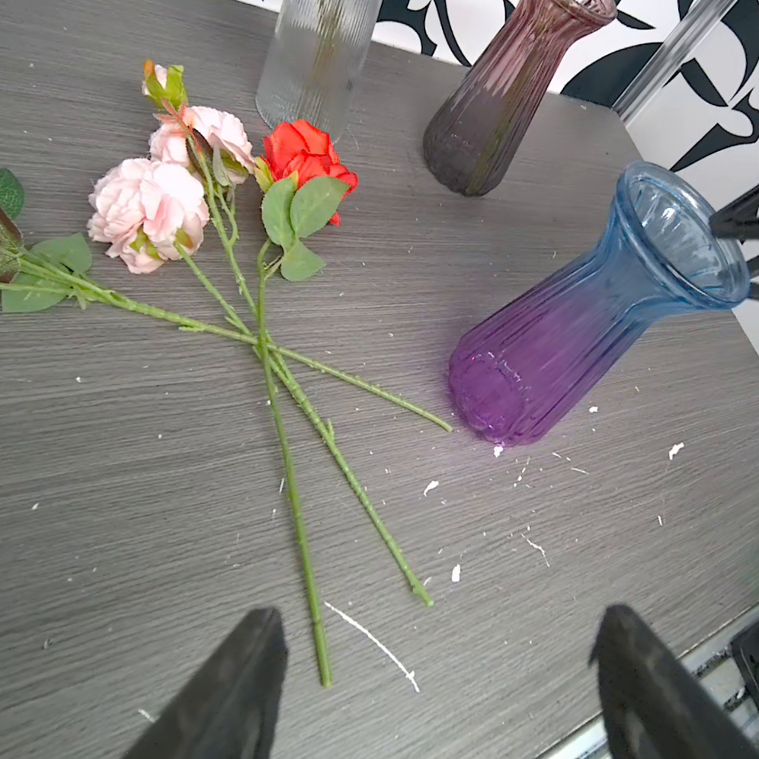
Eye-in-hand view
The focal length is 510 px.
Input: The gripper needs to line up with the frilly pink bloom at (150, 219); what side-to-side move does that take (cm)?
Output: Left by 18.9 cm.
Input: how far till the fingertips are even with the frilly pink bloom at (150, 219)
Use cm.
Output: 28.6 cm.
Input: Alignment to the red rose, two components please: lateral and vertical. Use cm.
Output: Left by 10.8 cm / up by 3.9 cm.
Input: tcp to the red rose along the approach axis, how far
Use cm.
Output: 38.3 cm.
Input: What's the image-vertical offset of the frilly pink bloom at (150, 219) from the gripper's line in the wrist camera (cm)?
Output: Up by 0.6 cm.
